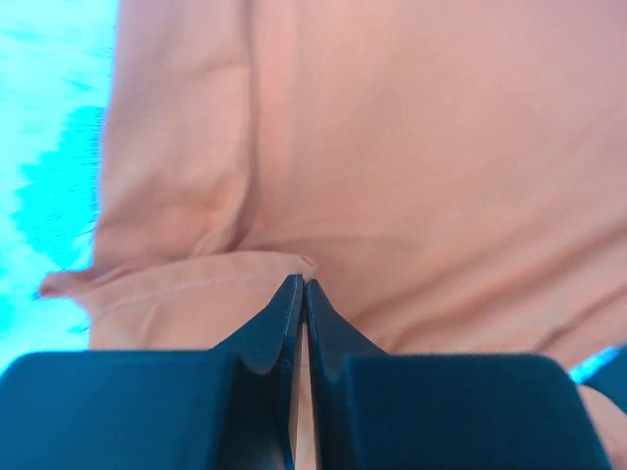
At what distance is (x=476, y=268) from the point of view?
0.701ft

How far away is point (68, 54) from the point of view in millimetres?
172

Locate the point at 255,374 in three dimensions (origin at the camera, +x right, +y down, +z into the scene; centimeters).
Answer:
(-0.5, 1.5, 4.2)

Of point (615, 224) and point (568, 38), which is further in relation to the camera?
point (615, 224)

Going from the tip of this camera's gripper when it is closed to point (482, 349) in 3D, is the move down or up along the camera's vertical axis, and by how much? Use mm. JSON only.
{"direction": "down", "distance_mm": 49}

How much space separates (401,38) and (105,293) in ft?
0.644

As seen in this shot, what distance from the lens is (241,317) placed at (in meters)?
0.213

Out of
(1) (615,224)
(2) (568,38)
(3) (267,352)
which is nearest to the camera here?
(3) (267,352)

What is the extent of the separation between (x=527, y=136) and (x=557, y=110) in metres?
0.017

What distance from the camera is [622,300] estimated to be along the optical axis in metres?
0.221

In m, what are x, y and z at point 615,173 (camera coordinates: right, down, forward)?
(0.157, -0.033, 0.192)

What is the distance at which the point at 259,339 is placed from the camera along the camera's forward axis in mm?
85

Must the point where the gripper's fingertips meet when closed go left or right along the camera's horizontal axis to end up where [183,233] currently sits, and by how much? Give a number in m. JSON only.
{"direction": "left", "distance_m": 0.063}

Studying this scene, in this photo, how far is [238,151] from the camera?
0.616ft

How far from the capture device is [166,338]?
21.5 cm

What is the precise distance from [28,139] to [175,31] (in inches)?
3.60

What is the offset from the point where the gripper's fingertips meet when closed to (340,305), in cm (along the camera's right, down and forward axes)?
(2.1, 2.0, 7.2)

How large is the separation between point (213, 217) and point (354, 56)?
10.4 centimetres

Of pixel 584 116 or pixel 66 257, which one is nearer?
pixel 584 116

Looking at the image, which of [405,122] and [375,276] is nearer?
[405,122]

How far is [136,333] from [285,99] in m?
0.149

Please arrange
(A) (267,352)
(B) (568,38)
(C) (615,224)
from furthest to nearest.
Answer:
(C) (615,224) → (B) (568,38) → (A) (267,352)

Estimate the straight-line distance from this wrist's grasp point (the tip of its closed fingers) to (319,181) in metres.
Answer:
0.066

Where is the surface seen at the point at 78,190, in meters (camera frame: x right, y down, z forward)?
(-0.117, -0.025, 0.196)

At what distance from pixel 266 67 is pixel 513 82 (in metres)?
0.114

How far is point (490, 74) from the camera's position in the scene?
175 millimetres

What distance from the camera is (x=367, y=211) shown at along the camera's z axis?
0.659ft
